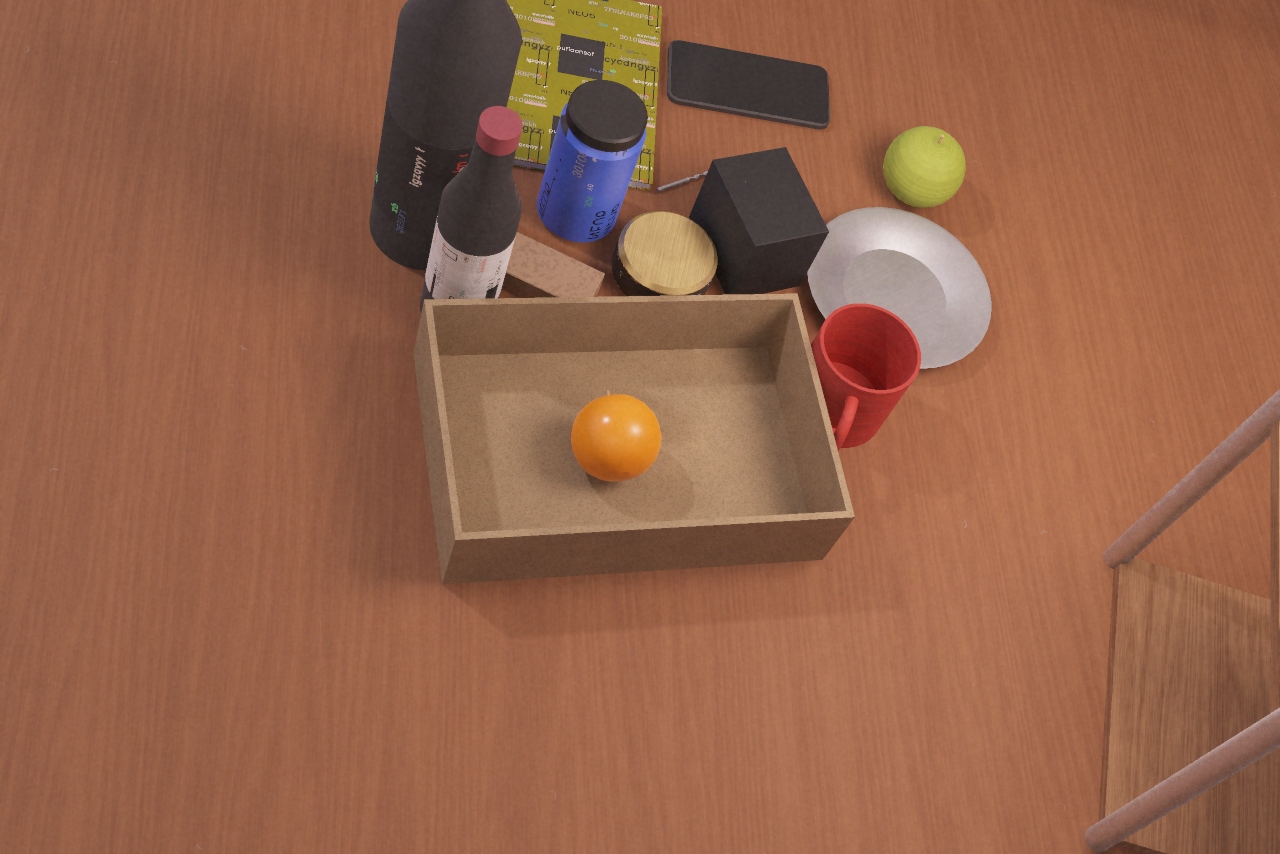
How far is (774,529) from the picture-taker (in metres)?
1.214

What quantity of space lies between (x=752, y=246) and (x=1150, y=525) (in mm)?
383

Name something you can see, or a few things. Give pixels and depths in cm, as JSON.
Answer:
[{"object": "bottle", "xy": [477, 216], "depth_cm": 117.8}, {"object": "box", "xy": [759, 222], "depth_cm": 133.2}]

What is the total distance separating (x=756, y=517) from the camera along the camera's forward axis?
1.199 meters

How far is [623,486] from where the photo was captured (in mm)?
1270

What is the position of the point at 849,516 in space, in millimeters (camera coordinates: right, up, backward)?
(156, -67, -1218)

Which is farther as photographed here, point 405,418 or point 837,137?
point 837,137

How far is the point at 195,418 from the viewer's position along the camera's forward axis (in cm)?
122.0

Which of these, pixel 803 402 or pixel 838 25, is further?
pixel 838 25

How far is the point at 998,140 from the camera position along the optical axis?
1555mm

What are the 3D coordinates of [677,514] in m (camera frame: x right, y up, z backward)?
(0.029, -0.068, -1.269)

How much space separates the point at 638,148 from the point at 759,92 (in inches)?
9.91

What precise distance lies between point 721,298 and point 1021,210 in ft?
1.244

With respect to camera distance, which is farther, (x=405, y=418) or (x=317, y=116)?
(x=317, y=116)

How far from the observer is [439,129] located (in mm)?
1183

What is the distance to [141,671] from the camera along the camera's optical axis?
1116 mm

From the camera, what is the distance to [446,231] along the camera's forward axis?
1.201 metres

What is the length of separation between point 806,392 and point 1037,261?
33.1 centimetres
